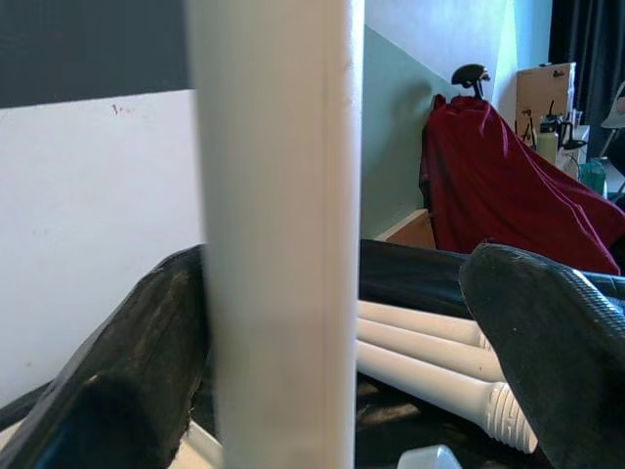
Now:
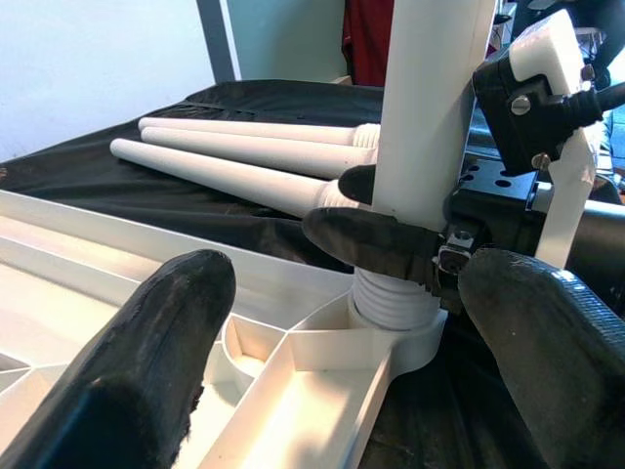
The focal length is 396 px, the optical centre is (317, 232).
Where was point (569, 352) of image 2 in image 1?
on the gripper
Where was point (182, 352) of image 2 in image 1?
on the gripper
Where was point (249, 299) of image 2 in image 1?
out of view
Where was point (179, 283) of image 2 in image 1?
on the gripper
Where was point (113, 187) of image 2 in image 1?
hidden
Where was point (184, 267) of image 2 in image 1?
on the gripper
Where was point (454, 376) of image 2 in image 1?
out of view
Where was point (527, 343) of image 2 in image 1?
on the gripper
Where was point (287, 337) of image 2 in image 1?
out of view
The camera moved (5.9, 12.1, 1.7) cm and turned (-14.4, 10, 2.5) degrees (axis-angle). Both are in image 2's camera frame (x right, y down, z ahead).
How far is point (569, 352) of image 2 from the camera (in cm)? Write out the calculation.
Same point in image 1: it moves with the camera, so can't triangulate
Estimated depth ≈ 6.4 cm
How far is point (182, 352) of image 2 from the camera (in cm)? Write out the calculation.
Same point in image 1: it moves with the camera, so can't triangulate
Estimated depth ≈ 6.9 cm
